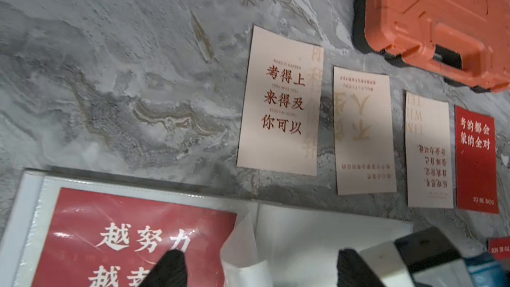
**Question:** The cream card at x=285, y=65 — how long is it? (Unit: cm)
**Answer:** 14.2 cm.

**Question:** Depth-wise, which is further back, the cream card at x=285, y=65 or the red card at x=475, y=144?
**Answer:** My answer is the red card.

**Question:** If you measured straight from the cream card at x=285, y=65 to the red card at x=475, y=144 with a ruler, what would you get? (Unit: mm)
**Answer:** approx 347 mm

